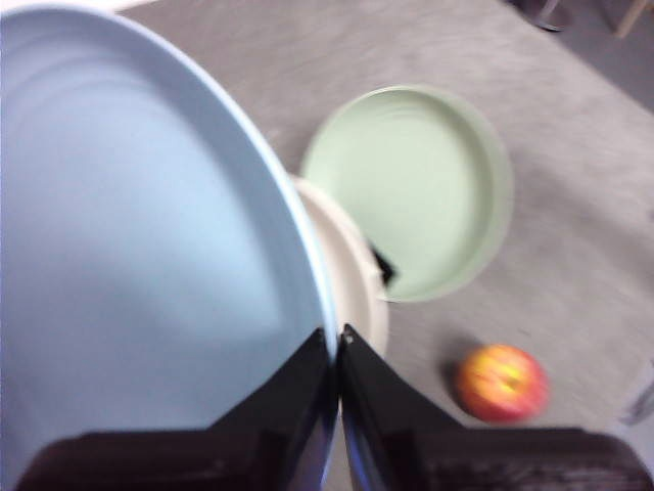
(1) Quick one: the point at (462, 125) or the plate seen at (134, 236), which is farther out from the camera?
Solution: The point at (462, 125).
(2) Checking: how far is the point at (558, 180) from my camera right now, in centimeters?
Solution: 61.5 cm.
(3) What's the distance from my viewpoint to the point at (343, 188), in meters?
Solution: 0.437 m.
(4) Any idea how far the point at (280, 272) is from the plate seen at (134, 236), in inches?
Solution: 2.2 in.
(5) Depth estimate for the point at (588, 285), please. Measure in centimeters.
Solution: 53.7 cm.
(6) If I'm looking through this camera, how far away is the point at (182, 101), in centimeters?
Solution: 14.0 cm.
